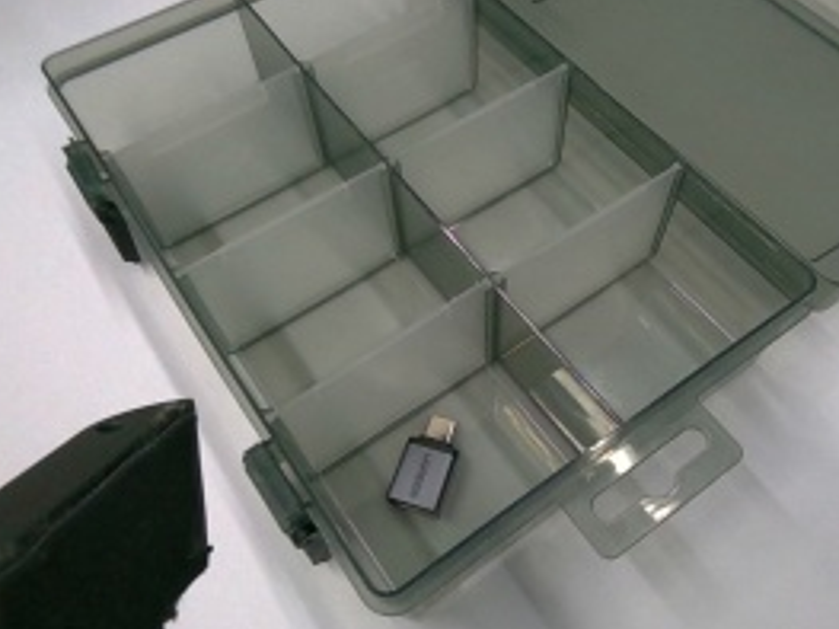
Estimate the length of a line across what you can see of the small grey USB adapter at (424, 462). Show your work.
Physical size ~ 1.4 cm
Opposite edges: (404, 455), (452, 473)
Size in the image = sqrt((452 - 404)**2 + (473 - 455)**2) = 51 px
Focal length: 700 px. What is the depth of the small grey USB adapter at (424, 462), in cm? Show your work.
Distance from the camera = focal length * physical size / size in the image = 700 * 1.4 / 51 = 19.2 cm
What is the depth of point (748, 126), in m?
0.247
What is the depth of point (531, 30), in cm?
21.2
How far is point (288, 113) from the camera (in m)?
0.216
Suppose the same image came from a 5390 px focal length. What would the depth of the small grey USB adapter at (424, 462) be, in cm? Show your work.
Distance from the camera = focal length * physical size / size in the image = 5390 * 1.4 / 51 = 148.0 cm
